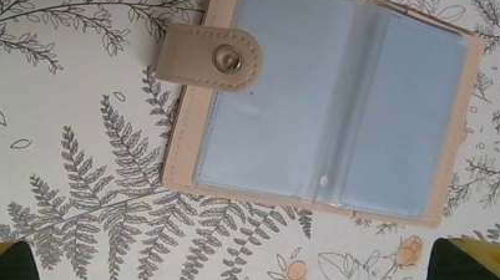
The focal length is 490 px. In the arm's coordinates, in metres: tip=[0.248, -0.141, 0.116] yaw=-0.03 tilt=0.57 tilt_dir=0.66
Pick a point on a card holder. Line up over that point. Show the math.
Card holder: at (318, 103)
Going straight down, the gripper lands at: (109, 151)
Error right in the image ~ 0.091 m
Error up in the image ~ 0.013 m
Image right, in the arm's axes = (cos(yaw), sin(yaw)) = (cos(-0.03), sin(-0.03)) = (1.000, -0.030)
Image up, in the arm's axes = (-sin(yaw), cos(yaw)) = (0.030, 1.000)
Move = error right * image right + error up * image up = 0.091 * (1.000, -0.030) + 0.013 * (0.030, 1.000) = (0.091, 0.010) m
Goal = tip + move = (0.248, -0.141) + (0.091, 0.010) = (0.339, -0.131) m
Length of the move = sqrt(0.091**2 + 0.010**2) = 0.092 m
Lined up before moving (within 0.02 m)? 0.092 >= 0.02, so no
